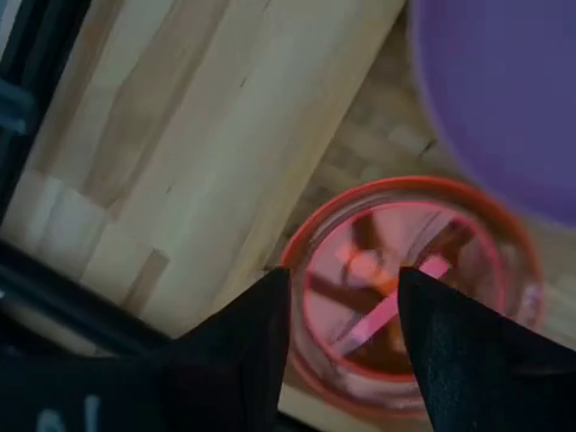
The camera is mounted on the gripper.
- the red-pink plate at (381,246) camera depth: 230 mm
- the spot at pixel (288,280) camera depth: 100 mm
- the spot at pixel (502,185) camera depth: 177 mm
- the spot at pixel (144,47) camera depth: 225 mm
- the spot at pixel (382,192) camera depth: 213 mm
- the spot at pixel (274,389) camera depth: 83 mm
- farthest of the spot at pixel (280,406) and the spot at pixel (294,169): The spot at pixel (280,406)
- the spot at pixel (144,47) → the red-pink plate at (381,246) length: 178 mm
